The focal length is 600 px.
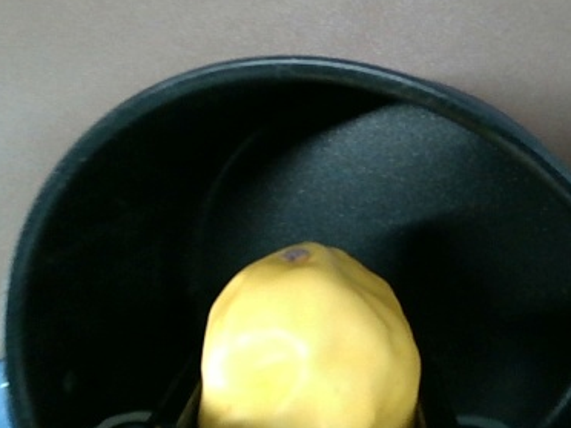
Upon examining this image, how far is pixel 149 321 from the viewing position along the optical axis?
21.0cm

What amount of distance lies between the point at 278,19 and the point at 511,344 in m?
0.139

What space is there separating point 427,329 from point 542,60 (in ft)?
0.320

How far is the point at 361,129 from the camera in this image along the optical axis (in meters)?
0.194

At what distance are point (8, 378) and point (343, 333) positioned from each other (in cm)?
10.5

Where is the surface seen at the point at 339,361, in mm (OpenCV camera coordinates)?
(11, 28, 117)

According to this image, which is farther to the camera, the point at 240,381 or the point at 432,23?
the point at 432,23

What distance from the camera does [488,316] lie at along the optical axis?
193mm

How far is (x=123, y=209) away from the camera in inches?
7.21

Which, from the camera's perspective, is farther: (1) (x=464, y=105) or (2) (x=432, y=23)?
(2) (x=432, y=23)

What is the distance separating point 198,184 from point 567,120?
0.408 feet

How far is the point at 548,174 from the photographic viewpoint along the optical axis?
12.0 centimetres

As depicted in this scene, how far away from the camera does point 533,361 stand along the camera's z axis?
19.1 centimetres

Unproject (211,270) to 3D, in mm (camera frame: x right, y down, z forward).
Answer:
(-26, 20, 221)

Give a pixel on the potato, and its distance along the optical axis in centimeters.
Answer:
[309,388], 11.6 centimeters

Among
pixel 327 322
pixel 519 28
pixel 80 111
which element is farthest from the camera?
pixel 80 111

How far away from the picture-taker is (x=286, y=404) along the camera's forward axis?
0.383 feet

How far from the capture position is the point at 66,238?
6.74 inches
